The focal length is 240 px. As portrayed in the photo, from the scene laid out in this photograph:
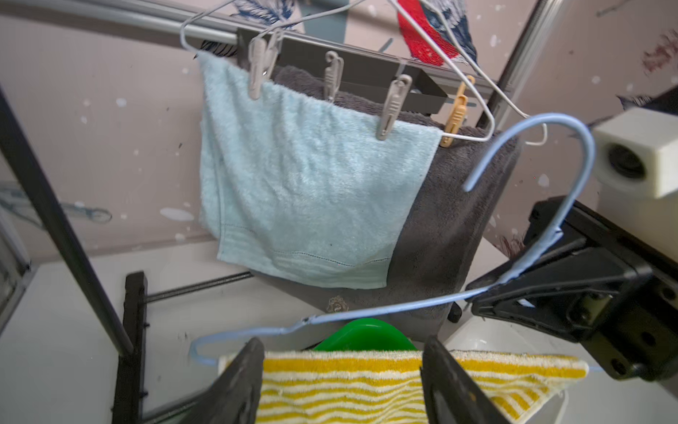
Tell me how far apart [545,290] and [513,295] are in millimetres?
17

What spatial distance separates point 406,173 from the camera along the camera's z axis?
29.8cm

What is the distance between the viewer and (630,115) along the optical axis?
0.383 feet

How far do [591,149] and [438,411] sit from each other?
0.143 meters

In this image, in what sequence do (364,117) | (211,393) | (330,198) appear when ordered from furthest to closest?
(330,198) > (364,117) > (211,393)

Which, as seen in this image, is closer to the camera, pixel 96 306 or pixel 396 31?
pixel 96 306

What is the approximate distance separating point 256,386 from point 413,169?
26.2cm

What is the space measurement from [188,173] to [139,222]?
0.490 ft

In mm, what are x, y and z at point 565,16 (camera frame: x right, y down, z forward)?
(596, -480, 628)

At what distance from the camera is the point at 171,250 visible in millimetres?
546

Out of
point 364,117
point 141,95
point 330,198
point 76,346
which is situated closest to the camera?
point 364,117

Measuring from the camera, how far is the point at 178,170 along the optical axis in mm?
521

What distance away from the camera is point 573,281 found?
14.1 centimetres

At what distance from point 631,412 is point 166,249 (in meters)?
0.978

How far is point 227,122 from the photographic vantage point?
1.017ft

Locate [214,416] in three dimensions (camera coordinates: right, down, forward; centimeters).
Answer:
(-3.1, 4.8, 6.3)

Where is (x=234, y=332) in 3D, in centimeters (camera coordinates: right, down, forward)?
(-18.0, 19.4, 42.9)

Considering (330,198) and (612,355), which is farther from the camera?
(330,198)

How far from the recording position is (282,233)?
375 millimetres

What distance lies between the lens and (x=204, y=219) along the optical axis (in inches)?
16.53

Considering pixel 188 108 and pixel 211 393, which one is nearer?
pixel 211 393

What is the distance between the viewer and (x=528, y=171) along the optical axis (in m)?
0.745

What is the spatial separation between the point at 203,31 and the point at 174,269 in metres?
0.416
